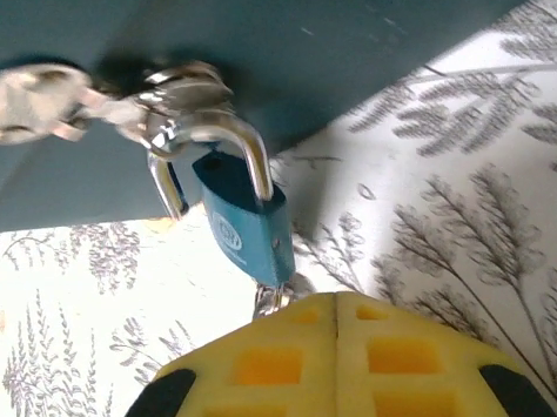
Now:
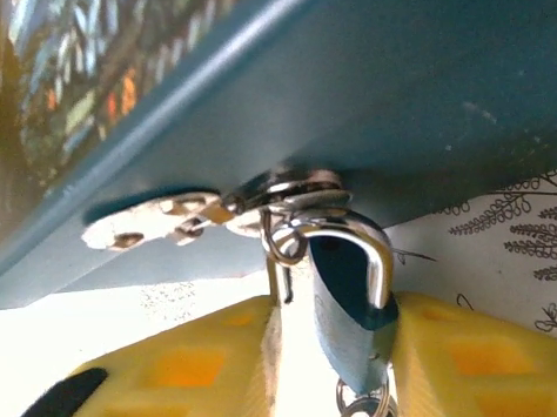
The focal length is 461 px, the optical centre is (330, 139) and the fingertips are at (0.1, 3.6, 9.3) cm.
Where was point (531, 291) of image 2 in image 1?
[418, 168]
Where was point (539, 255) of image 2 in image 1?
[422, 135]
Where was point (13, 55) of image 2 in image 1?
out of view
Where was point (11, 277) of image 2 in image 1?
out of view
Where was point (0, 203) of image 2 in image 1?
out of view
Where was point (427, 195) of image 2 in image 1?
[316, 93]
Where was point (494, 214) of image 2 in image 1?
[384, 106]
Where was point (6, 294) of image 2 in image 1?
out of view
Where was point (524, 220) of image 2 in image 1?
[408, 106]
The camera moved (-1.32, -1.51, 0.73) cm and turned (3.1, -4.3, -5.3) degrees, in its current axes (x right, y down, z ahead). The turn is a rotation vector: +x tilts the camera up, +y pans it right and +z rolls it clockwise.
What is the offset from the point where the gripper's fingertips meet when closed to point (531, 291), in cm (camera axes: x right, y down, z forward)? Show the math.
Match in image 1: (418, 168)
Lens distortion: small
Without the rotation = (418, 168) rotated by (-3.1, 4.3, 5.3) degrees = (451, 204)
Parallax in y = 204 - 291 = -87 px
Pixels from centre = 204 - 139 = 65 px
Depth = (focal length * move down - pixels from centre * move ahead) / parallax = (461 * (-1.51) - 65 * 0.73) / (-87) = (-696.11 - 47.45) / (-87) = -743.56 / (-87) = 8.5 cm
Right of the camera = (x - centre x) * depth / focal length = (531 - 330) * 8.5 / 461 = 3.7 cm
Down from the camera = (y - centre y) * depth / focal length = (291 - 139) * 8.5 / 461 = 2.8 cm
Offset = (right, down, depth) - fingertips = (3.7, 2.8, 8.5) - (0.1, 3.6, 9.3) = (3.6, -0.8, -0.8) cm
Between the fingers? maybe
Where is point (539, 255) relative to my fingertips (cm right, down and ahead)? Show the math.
Match in image 1: (422, 135)
Lens distortion: small
Without the rotation = (422, 135) rotated by (-3.1, 4.3, 5.3) degrees = (458, 170)
Parallax in y = 170 - 255 = -85 px
Pixels from centre = 170 - 139 = 31 px
Depth = (focal length * move down - pixels from centre * move ahead) / parallax = (461 * (-1.51) - 31 * 0.73) / (-85) = (-696.11 - 22.63) / (-85) = -718.74 / (-85) = 8.5 cm
Right of the camera = (x - centre x) * depth / focal length = (539 - 330) * 8.5 / 461 = 3.9 cm
Down from the camera = (y - centre y) * depth / focal length = (255 - 139) * 8.5 / 461 = 2.1 cm
Offset = (right, down, depth) - fingertips = (3.9, 2.1, 8.5) - (0.1, 3.6, 9.3) = (3.8, -1.5, -0.8) cm
Between the fingers? maybe
